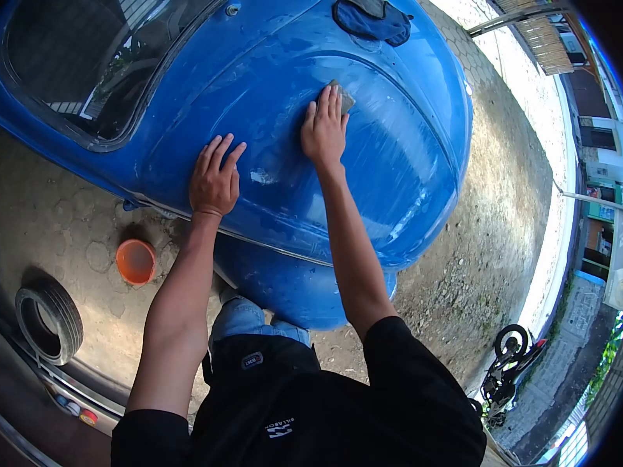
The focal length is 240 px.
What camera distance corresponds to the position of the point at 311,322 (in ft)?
2.582

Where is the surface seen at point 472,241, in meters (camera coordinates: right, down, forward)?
(1.573, 0.057, 1.934)

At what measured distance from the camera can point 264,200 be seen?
463 mm

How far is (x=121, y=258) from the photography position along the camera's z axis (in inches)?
36.41

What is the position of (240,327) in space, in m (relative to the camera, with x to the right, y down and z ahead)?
(-0.171, 0.233, 0.538)

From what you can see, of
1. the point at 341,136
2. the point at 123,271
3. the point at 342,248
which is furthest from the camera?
the point at 123,271

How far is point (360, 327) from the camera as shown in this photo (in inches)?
13.36

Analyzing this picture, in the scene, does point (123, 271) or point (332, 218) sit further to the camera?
point (123, 271)

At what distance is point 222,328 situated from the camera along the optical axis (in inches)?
20.90

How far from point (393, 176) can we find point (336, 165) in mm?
227

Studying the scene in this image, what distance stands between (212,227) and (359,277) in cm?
25.3

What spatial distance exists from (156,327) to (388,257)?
0.708m

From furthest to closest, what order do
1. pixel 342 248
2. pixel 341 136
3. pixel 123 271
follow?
pixel 123 271 > pixel 341 136 > pixel 342 248

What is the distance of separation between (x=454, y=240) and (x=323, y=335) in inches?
54.13

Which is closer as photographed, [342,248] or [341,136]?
[342,248]

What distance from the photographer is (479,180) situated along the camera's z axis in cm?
183.9

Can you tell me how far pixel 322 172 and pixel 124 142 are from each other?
352 mm

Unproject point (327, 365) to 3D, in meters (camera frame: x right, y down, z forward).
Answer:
(0.148, 1.010, 1.639)

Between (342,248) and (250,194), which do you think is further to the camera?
(250,194)

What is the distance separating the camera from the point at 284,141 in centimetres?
42.9

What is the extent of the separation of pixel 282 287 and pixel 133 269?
86.0cm

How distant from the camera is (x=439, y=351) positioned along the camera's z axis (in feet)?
6.593

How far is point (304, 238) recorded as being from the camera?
1.736ft
